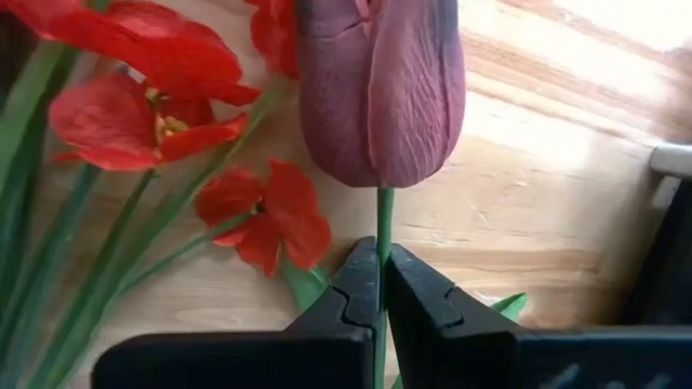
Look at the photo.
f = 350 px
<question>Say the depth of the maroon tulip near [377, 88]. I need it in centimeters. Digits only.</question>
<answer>7.8</answer>
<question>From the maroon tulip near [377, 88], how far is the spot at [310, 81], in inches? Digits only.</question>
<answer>0.6</answer>
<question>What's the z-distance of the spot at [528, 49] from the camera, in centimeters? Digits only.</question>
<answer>10.9</answer>
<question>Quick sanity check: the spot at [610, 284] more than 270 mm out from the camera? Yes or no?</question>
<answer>No.</answer>
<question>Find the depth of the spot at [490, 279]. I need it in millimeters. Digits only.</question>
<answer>129</answer>
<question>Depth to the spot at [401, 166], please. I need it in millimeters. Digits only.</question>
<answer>83</answer>
